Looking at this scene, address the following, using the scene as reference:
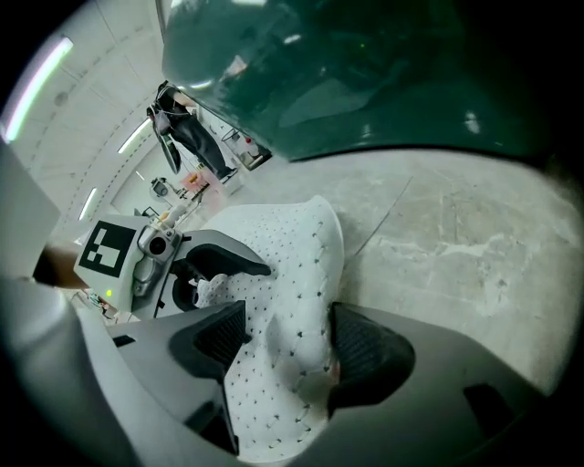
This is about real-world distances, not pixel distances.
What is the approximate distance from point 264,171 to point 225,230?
0.373m

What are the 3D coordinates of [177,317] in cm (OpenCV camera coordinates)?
(-6.2, 4.6, 5.6)

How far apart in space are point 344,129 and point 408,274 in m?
0.265

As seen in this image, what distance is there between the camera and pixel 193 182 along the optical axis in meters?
4.055

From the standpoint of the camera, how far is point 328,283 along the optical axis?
0.325ft

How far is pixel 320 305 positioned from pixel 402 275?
2.96 inches

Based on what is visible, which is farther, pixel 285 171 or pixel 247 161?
pixel 247 161

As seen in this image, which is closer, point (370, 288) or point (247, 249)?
point (370, 288)

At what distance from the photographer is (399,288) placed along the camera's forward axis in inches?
3.55

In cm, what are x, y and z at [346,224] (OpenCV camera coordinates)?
(6.8, -1.2, 16.2)

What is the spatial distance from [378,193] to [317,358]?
19.3 cm

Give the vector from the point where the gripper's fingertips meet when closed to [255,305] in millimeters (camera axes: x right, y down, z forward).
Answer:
(-33, 28, 40)

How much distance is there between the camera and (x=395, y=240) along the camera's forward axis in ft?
0.381

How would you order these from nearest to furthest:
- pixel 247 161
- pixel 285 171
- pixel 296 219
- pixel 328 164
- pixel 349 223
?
pixel 349 223 < pixel 296 219 < pixel 328 164 < pixel 285 171 < pixel 247 161

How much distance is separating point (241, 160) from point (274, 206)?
750 mm

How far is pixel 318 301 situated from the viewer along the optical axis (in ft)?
0.295

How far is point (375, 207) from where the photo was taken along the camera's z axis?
0.153m

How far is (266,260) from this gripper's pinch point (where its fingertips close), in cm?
8.2

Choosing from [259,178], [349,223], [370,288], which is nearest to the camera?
[370,288]

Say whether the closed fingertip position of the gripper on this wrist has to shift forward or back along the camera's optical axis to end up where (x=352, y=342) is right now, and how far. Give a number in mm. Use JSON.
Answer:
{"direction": "back", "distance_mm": 45}

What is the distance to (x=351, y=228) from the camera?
0.506 ft

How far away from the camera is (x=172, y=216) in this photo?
209.1 centimetres

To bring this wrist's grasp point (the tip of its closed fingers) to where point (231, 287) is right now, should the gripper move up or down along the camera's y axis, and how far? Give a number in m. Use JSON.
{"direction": "down", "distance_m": 0.025}

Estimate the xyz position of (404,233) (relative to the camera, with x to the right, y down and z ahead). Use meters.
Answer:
(0.113, -0.001, 0.114)

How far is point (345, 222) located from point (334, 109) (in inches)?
8.16

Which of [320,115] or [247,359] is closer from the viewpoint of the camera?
[247,359]

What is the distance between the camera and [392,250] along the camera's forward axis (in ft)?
0.368
